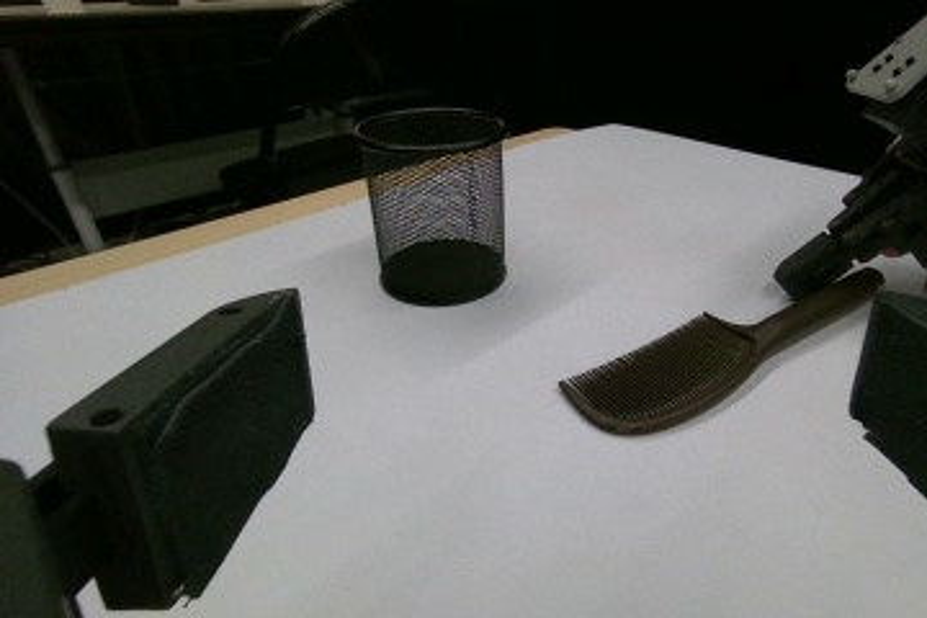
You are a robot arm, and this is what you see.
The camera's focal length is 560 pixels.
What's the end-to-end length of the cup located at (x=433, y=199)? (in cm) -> 12.4 cm
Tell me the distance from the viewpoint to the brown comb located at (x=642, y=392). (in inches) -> 10.7 in
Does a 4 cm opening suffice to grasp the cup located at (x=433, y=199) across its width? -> no
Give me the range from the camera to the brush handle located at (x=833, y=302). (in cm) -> 33.0 cm
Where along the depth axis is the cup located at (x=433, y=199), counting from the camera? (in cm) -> 30.7 cm
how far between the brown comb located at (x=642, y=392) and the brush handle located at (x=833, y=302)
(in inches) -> 5.6 in
